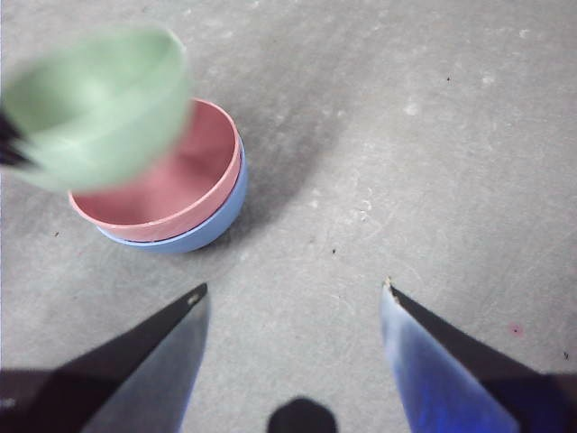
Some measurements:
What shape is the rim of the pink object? Round
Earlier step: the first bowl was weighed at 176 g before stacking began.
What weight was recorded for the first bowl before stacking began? 176 g
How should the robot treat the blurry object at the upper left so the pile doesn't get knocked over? Lower it gently and keep it centered over the pile before letting go.
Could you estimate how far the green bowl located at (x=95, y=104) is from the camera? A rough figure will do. ~34 cm
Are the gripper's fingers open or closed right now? Open
